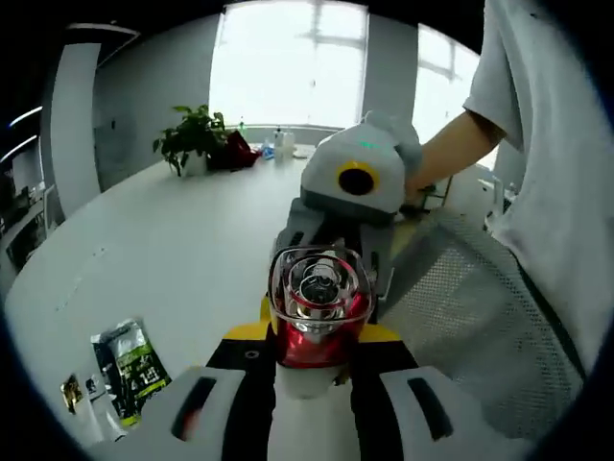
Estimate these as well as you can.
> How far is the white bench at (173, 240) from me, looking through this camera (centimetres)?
39.5 cm
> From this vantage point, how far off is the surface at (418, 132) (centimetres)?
208.2 cm
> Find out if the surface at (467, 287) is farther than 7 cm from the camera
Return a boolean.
True
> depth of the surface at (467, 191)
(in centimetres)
229.7 cm
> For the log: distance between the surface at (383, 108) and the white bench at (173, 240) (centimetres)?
240.2 cm
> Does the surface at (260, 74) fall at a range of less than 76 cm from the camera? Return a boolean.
False
